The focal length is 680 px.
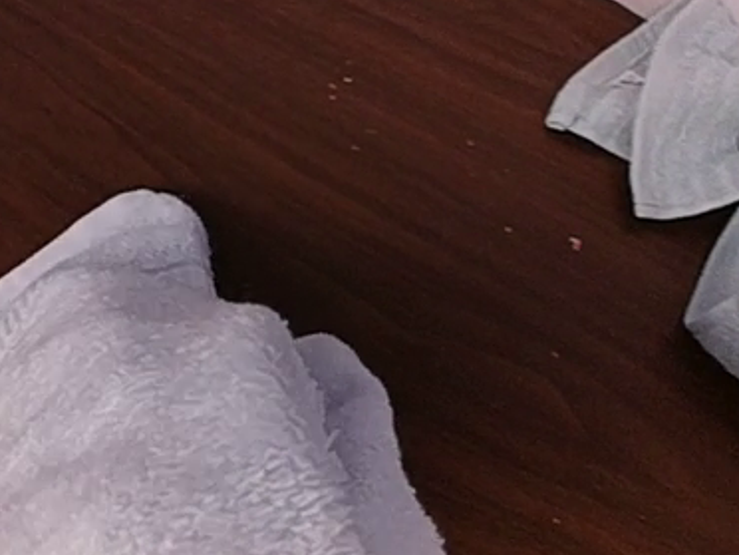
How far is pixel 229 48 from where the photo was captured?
1.090 feet

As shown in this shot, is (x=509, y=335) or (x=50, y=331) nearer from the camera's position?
(x=50, y=331)

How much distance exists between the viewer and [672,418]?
0.888ft

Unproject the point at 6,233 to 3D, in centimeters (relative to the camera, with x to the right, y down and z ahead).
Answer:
(-17.3, -2.1, 29.0)

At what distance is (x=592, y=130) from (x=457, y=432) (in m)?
0.160

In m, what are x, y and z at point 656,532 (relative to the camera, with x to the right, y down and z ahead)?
(0.121, 0.107, 0.252)

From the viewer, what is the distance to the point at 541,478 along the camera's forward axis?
0.260 meters

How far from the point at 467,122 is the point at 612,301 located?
110mm

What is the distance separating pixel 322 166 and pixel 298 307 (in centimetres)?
6.9

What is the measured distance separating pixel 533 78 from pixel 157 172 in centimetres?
19.4

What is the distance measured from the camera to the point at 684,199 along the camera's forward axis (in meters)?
0.296

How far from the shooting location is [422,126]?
31.9cm

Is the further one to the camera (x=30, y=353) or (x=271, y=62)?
(x=271, y=62)

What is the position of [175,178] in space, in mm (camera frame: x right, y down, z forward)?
(-90, -46, 303)

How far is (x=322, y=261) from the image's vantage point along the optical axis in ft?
0.955

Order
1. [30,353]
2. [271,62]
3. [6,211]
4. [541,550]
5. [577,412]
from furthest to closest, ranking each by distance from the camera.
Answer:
[271,62] > [6,211] > [577,412] > [541,550] > [30,353]

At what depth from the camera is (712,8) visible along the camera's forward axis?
30.9 centimetres

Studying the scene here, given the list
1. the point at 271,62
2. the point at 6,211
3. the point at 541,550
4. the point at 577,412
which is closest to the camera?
the point at 541,550

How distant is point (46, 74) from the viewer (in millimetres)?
324

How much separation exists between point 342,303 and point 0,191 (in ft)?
0.588

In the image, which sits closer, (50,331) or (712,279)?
(50,331)

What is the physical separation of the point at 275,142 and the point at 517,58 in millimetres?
135

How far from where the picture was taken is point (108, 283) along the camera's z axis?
220 mm
